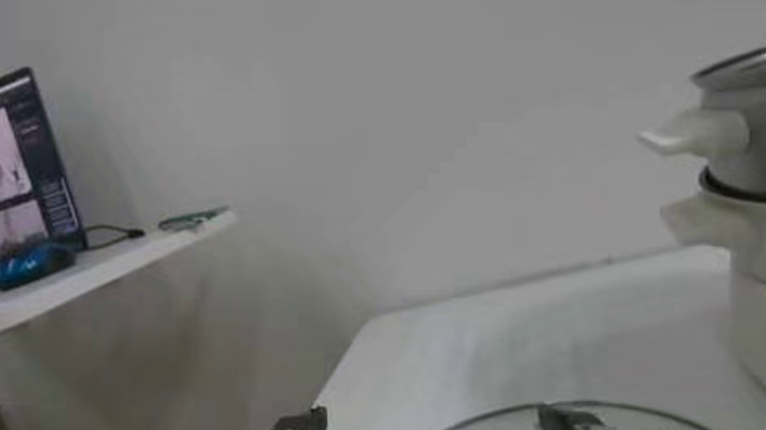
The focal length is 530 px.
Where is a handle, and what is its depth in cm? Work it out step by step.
Position in the image: (708, 132)
Opposite edges: (647, 130), (749, 136)
Apparent size = sqrt((749 - 647)^2 + (136 - 130)^2) = 102 px
Real size: about 6.2 cm
Distance from the camera = focal length * real size / apparent size = 530 * 6.2 / 102 = 32.2 cm
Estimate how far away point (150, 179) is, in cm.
81.4
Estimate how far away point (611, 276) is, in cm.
65.2
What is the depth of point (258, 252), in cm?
81.2
